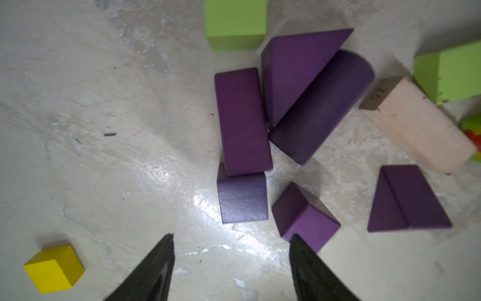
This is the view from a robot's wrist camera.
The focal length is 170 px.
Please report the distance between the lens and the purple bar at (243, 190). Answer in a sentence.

The distance from the camera to the purple bar at (243, 190) comes out to 10.3cm.

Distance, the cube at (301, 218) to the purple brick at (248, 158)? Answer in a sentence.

As the crow flies, the cube at (301, 218) to the purple brick at (248, 158) is 5.1cm.

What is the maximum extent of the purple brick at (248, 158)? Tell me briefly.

The estimated length of the purple brick at (248, 158) is 6.2cm.

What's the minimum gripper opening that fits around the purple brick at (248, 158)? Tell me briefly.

The purple brick at (248, 158) is approximately 2.8cm in width.

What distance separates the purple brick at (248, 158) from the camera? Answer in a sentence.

The purple brick at (248, 158) lies at roughly 10.4cm from the camera.

